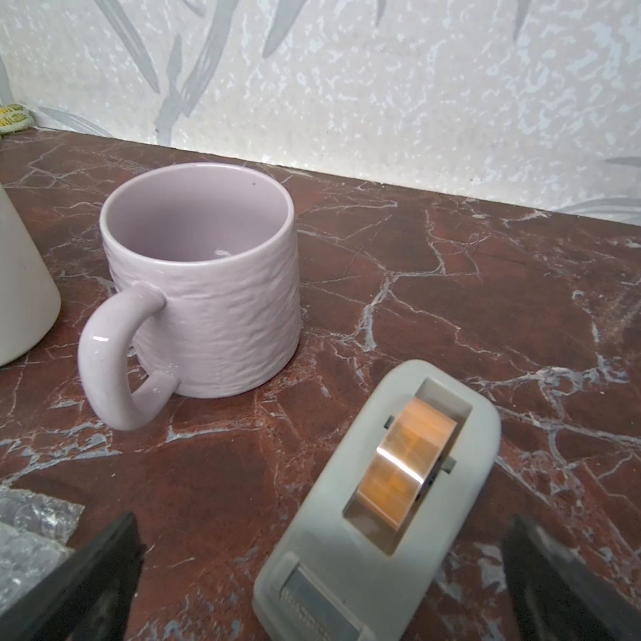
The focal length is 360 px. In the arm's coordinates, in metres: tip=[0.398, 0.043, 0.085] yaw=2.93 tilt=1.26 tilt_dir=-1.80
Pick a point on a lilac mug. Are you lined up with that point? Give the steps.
Lilac mug: at (199, 239)
Where the gripper would land if lowered straight down: (312, 569)
Gap right in the picture ≈ -0.073 m
Gap up in the picture ≈ 0.161 m
Picture right, in the arm's axes = (cos(yaw), sin(yaw)) = (cos(2.93), sin(2.93)) = (-0.978, 0.210)
Picture up, in the arm's axes = (-sin(yaw), cos(yaw)) = (-0.210, -0.978)
Move = gap right × picture right + gap up × picture up = -0.073 × (-0.978, 0.210) + 0.161 × (-0.210, -0.978) = (0.038, -0.173) m
Goal = tip + move = (0.398, 0.043) + (0.038, -0.173) = (0.436, -0.130) m
Length of the move = √(0.038² + (-0.173)²) = 0.177 m
Lined up (within 0.02 m)? 0.177 ≥ 0.02, so no
